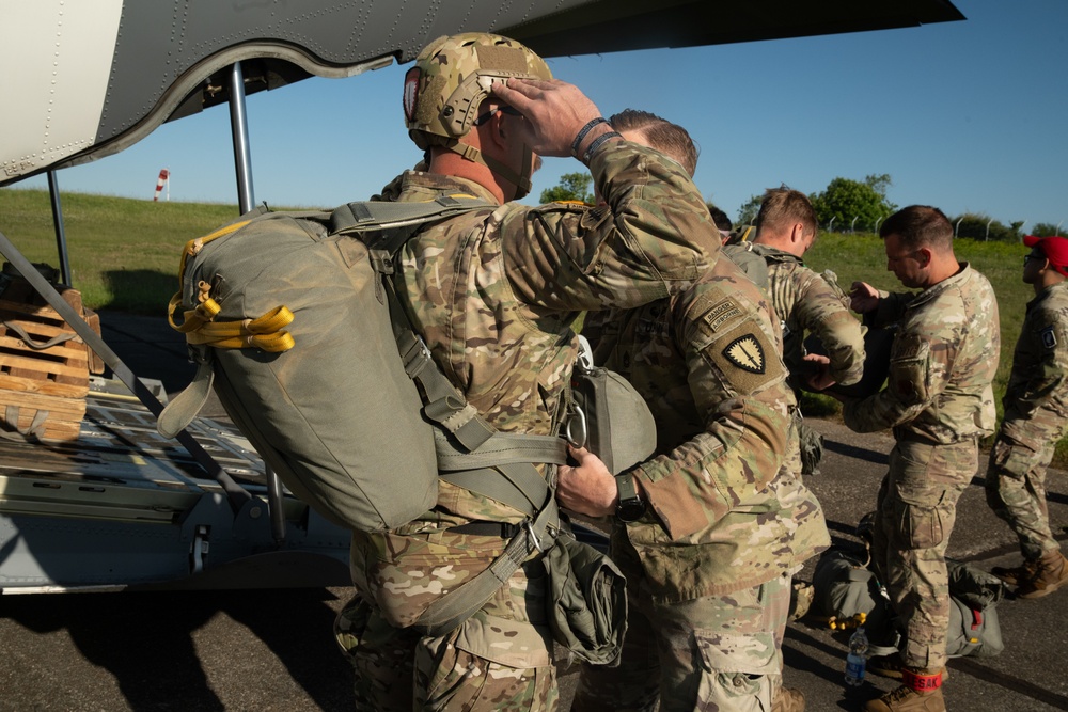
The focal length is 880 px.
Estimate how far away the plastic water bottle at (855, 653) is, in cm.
382.8
